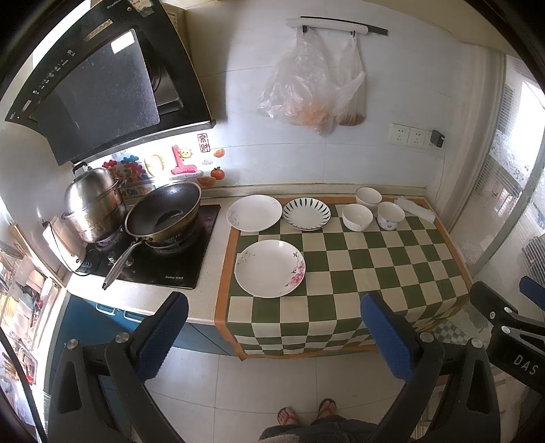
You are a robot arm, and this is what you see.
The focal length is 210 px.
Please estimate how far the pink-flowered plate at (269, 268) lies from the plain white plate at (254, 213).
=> 0.26 meters
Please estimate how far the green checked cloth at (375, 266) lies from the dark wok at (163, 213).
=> 0.79 meters
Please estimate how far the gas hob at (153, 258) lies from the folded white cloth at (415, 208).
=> 1.08 meters
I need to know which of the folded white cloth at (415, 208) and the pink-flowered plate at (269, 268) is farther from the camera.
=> the folded white cloth
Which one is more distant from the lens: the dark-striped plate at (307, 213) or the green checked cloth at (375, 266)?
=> the dark-striped plate
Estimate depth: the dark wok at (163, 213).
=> 0.74 meters
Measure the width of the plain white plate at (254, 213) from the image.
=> 0.21 meters
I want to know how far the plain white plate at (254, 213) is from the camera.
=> 0.81 meters
